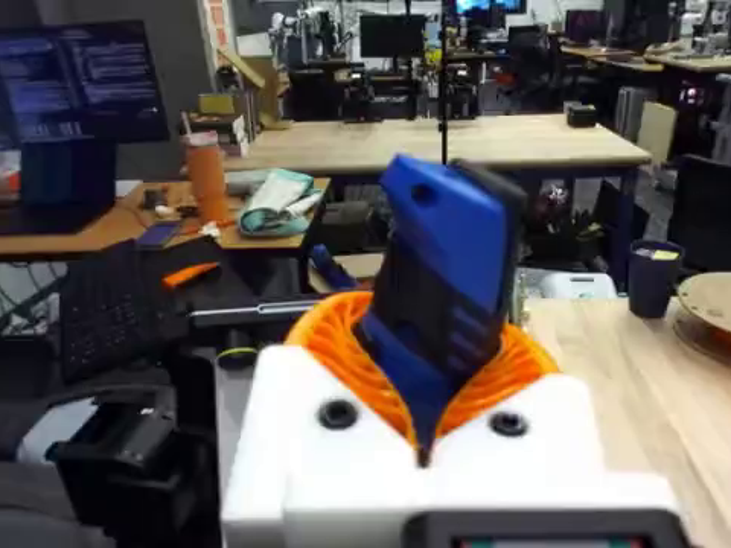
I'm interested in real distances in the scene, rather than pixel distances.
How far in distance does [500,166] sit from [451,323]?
212.3cm

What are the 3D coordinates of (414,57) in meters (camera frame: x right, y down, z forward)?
(0.454, -1.976, 5.014)

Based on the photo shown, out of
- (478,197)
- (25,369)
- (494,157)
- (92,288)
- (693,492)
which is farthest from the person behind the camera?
(494,157)

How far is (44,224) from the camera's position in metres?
1.791

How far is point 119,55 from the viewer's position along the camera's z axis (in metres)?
1.857

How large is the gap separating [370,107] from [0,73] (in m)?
1.709

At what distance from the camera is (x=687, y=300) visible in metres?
0.765

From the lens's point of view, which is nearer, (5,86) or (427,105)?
(5,86)

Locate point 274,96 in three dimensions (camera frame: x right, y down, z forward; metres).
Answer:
(-0.508, -1.007, 3.184)

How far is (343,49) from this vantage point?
5434 mm

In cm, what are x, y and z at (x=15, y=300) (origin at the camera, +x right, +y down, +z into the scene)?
(-175.7, 13.3, 294.7)

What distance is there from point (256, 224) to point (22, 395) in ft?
2.637

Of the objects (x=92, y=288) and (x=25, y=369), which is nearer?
(x=92, y=288)

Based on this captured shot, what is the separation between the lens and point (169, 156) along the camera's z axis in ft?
9.113

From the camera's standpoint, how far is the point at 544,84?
5659mm

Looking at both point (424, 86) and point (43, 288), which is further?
point (424, 86)

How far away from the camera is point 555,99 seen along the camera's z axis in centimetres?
552.1

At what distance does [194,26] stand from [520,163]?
2.185 metres

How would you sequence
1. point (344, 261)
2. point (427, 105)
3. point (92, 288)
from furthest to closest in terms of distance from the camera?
point (427, 105)
point (344, 261)
point (92, 288)

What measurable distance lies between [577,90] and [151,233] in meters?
4.945

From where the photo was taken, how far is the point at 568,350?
0.763m

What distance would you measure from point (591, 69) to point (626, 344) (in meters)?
5.402

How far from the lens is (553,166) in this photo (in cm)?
214.6
